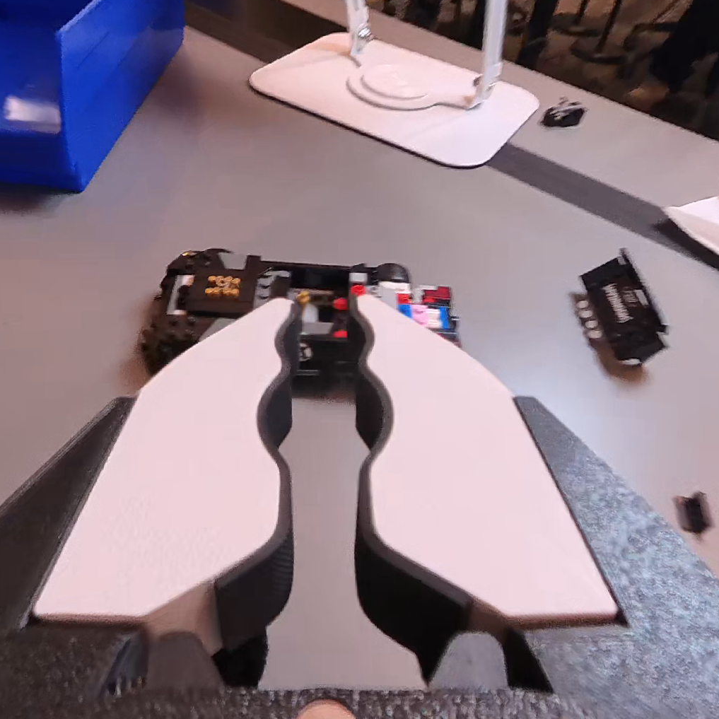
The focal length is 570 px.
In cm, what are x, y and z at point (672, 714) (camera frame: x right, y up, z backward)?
(3.0, -3.4, -5.8)

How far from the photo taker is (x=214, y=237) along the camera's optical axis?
351 mm

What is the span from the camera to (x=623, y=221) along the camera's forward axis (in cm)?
41.3

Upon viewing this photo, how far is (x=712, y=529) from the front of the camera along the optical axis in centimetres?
26.2

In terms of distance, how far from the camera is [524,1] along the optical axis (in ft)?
9.359

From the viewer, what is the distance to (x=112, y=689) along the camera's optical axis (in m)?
0.057

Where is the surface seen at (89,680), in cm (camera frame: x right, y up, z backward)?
(-2.7, -3.2, -5.7)

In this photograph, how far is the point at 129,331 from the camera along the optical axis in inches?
11.53

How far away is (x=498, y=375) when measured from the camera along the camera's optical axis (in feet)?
1.002

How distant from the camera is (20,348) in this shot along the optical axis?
277mm

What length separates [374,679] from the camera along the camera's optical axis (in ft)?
0.673
